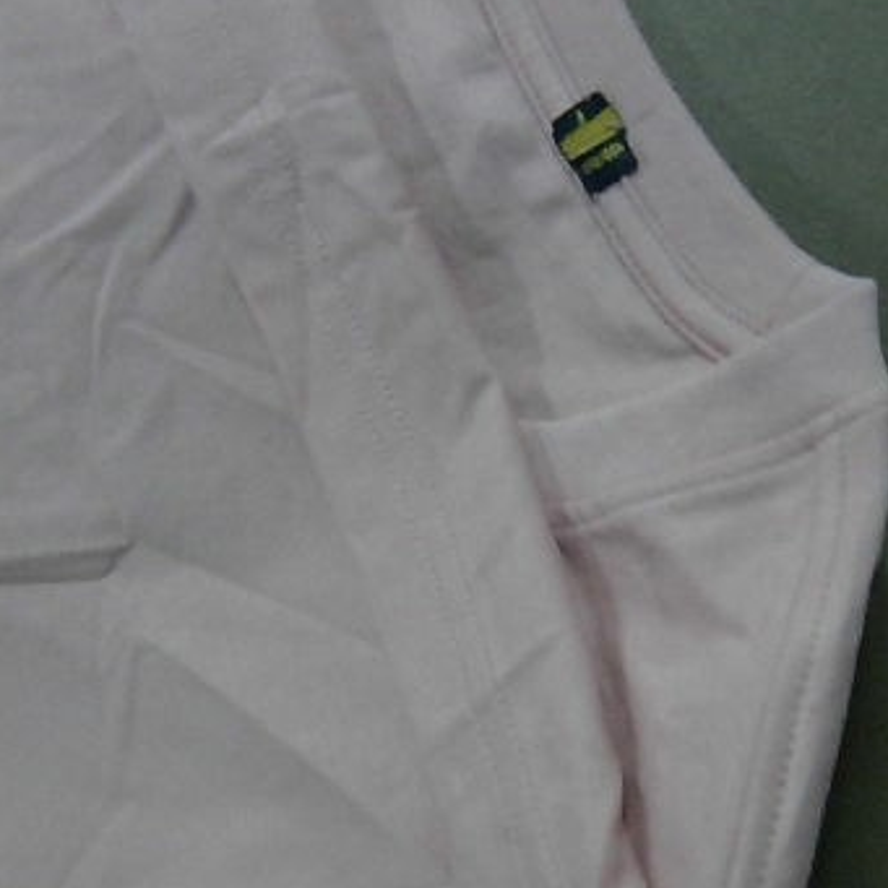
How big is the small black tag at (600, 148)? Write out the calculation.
True size ≈ 1.6 cm
Edges: (573, 105), (619, 178)
Size in the image = √((619 − 573)² + (178 − 105)²) = 86 px
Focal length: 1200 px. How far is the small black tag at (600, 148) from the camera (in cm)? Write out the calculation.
Depth = focal length × true size ÷ size in the image = 1200 × 1.6 ÷ 86 = 22.3 cm
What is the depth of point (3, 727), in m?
0.252
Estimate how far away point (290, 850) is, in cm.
23.2
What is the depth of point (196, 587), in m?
0.243
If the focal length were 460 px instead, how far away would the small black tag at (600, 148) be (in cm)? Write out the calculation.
Depth = focal length × true size ÷ size in the image = 460 × 1.6 ÷ 86 = 8.6 cm
